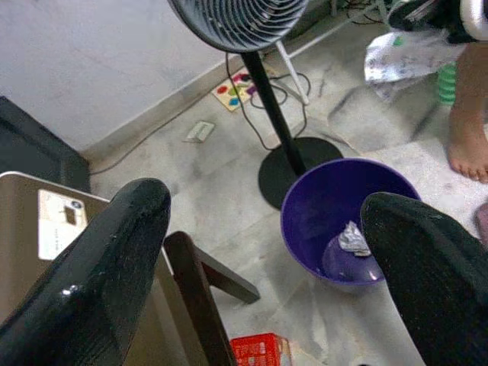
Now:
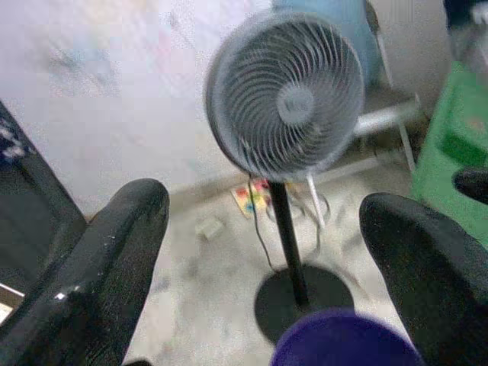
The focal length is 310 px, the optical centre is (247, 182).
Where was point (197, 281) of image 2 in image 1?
[203, 179]
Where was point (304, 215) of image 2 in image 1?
[288, 96]
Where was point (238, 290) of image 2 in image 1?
[241, 177]
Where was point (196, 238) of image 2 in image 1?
[191, 143]
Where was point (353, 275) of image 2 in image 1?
[341, 139]
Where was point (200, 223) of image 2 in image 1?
[191, 130]
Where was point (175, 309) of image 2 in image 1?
[191, 207]
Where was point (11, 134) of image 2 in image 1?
out of view
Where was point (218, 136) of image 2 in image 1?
[186, 18]
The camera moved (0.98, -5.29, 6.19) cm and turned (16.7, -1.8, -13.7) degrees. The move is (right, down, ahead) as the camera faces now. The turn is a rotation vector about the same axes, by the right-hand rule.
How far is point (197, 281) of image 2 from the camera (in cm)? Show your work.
In image 1: (203, 179)
Lens distortion: small
Without the rotation = (203, 179) rotated by (-16.7, 1.8, 13.7) degrees = (202, 261)
Shift in y = 261 - 281 = -20 px
Pixels from centre = 261 - 182 = 79 px
Depth = (focal length * move down - pixels from centre * move ahead) / shift = (310 * (-5.29) - 79 * 6.19) / (-20) = (-1639.9 - 489.01) / (-20) = -2128.91 / (-20) = 106.4 cm
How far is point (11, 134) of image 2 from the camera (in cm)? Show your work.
In image 1: out of view, so can't triangulate
Depth ≈ 93.0 cm
